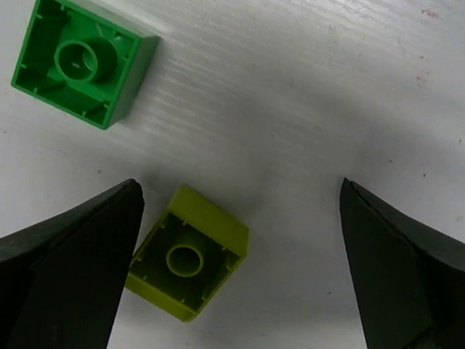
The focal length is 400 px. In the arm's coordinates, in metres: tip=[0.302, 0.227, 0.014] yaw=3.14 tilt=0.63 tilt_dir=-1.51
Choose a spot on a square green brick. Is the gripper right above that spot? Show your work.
Square green brick: at (195, 245)
Spot straight below the gripper: (241, 188)
Error right in the picture ~ -0.015 m
Error up in the picture ~ -0.014 m
Picture right, in the arm's axes = (cos(yaw), sin(yaw)) = (cos(3.14), sin(3.14)) = (-1.000, 0.002)
Picture up, in the arm's axes = (-sin(yaw), cos(yaw)) = (-0.002, -1.000)
Move = error right * picture right + error up * picture up = -0.015 * (-1.000, 0.002) + (-0.014) * (-0.002, -1.000) = (0.015, 0.014) m
Goal = tip + move = (0.302, 0.227) + (0.015, 0.014) = (0.317, 0.241) m
Length of the move = sqrt(0.015**2 + 0.014**2) = 0.021 m
Lined up (within 0.02 m)? 0.021 >= 0.02, so no
